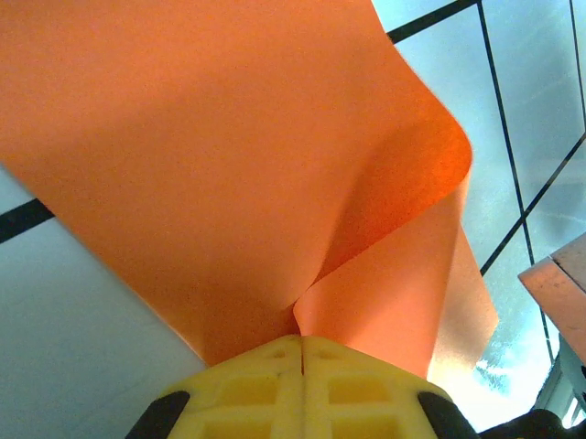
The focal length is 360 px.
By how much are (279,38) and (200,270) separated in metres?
0.057

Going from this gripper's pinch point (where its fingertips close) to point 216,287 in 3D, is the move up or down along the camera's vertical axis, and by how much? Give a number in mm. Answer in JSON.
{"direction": "up", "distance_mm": 20}

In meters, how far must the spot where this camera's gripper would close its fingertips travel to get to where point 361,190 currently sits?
0.048

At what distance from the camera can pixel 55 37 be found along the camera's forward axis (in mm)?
60

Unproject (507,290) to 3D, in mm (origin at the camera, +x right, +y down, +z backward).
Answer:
(101, 32, -168)

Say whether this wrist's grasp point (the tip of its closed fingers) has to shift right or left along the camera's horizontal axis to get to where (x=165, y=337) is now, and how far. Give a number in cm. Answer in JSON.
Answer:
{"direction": "left", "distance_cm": 2.7}

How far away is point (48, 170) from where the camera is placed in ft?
0.198

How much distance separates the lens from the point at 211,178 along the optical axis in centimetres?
7.8

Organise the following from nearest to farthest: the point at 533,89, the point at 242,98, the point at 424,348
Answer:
1. the point at 242,98
2. the point at 424,348
3. the point at 533,89

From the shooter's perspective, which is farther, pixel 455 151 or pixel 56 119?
pixel 455 151

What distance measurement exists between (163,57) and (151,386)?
6.6 centimetres

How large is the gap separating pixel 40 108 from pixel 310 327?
75mm

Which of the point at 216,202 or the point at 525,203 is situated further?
the point at 525,203

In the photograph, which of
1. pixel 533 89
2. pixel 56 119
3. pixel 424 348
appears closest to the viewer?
pixel 56 119

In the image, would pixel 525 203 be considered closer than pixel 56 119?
No

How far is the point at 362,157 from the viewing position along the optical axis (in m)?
0.105

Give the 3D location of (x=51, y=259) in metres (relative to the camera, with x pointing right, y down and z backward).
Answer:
(-0.041, 0.006, -0.062)

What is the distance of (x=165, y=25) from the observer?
0.070 meters

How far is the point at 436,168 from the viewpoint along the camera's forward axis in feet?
0.415

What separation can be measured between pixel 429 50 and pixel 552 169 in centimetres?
12.1

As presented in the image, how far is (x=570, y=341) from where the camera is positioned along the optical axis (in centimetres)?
12.9

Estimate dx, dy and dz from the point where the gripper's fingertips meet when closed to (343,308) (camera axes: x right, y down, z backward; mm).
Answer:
(13, -10, -8)

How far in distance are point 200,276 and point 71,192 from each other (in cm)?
2.9

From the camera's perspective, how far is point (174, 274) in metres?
0.074

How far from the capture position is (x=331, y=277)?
0.099 meters

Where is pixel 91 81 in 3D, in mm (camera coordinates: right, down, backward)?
(-35, -25, -63)

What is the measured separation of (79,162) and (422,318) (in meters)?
0.113
